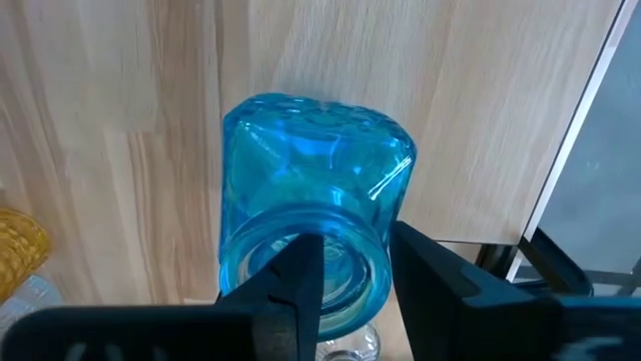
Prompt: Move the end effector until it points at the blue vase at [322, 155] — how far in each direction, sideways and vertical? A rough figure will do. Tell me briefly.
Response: About 1 centimetre to the left and 2 centimetres up.

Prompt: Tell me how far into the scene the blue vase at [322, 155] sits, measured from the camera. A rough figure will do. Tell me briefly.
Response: 12 centimetres.

